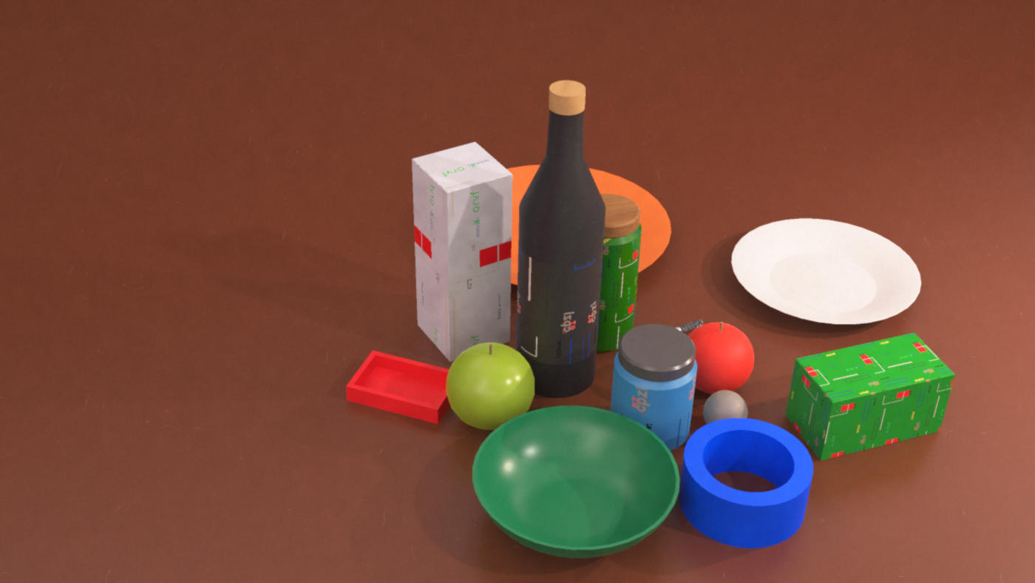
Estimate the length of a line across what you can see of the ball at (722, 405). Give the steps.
Physical size ≈ 3.7 cm
Edges: (704, 408), (745, 402)
Size in pixels = √((745 − 704)² + (408 − 402)²) = 41 px
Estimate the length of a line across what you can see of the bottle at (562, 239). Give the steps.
Physical size ≈ 7.4 cm
Edges: (518, 238), (603, 240)
Size in pixels = √((603 − 518)² + (240 − 238)²) = 85 px
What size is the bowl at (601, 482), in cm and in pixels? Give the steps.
Physical size ≈ 17.0 cm
Edges: (473, 482), (679, 482)
Size in pixels = 679 − 473 = 206 px
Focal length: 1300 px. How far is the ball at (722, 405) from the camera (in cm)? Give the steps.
Distance = focal length × physical size ÷ size in pixels = 1300 × 3.7 ÷ 41 = 117.3 cm
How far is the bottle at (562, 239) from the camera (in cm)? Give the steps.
Distance = focal length × physical size ÷ size in pixels = 1300 × 7.4 ÷ 85 = 113.2 cm
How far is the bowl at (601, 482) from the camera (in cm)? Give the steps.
Distance = focal length × physical size ÷ size in pixels = 1300 × 17.0 ÷ 206 = 107.3 cm
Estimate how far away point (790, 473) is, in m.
1.094
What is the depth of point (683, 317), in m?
1.325
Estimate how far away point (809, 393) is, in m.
1.151
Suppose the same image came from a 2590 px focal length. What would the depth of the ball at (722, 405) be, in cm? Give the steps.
Distance = focal length × physical size ÷ size in pixels = 2590 × 3.7 ÷ 41 = 233.7 cm
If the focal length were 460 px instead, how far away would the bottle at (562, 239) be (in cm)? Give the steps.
Distance = focal length × physical size ÷ size in pixels = 460 × 7.4 ÷ 85 = 40.0 cm
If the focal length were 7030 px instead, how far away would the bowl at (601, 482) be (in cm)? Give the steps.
Distance = focal length × physical size ÷ size in pixels = 7030 × 17.0 ÷ 206 = 580.1 cm
